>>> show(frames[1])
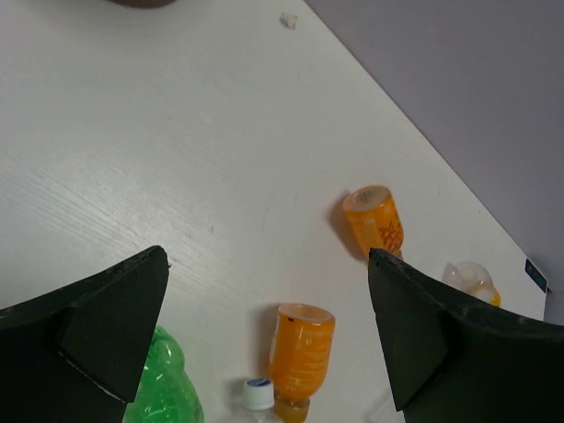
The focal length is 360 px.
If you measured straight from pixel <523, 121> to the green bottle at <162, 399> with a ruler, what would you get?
~58.7 centimetres

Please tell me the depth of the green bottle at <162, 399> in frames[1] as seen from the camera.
~30.0 centimetres

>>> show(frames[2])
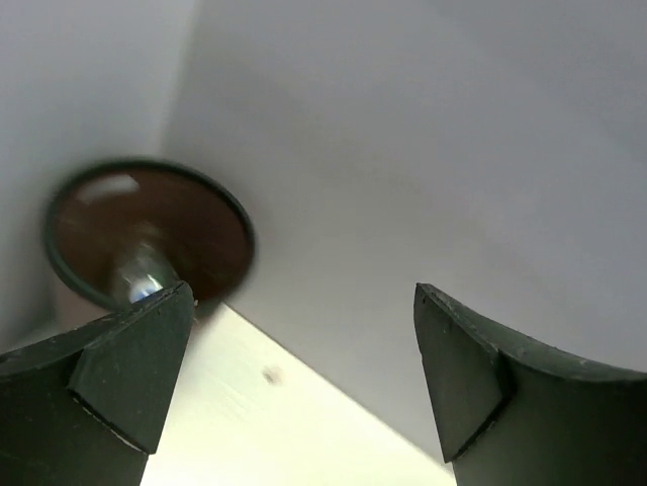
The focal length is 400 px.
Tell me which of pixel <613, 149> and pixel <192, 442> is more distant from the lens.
pixel <192, 442>

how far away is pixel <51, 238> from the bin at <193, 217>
~14.8 centimetres

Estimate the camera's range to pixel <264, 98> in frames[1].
~44.9 centimetres

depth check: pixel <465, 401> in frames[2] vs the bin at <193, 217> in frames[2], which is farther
the bin at <193, 217> in frames[2]

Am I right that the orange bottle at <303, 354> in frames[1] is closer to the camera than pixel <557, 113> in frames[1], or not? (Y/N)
Y

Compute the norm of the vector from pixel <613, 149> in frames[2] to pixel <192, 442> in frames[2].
~54.9 centimetres

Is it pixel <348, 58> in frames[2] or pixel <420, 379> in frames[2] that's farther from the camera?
pixel <420, 379> in frames[2]

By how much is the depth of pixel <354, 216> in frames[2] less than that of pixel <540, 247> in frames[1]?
28.8 centimetres

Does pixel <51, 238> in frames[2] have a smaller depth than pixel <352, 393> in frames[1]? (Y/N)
Y

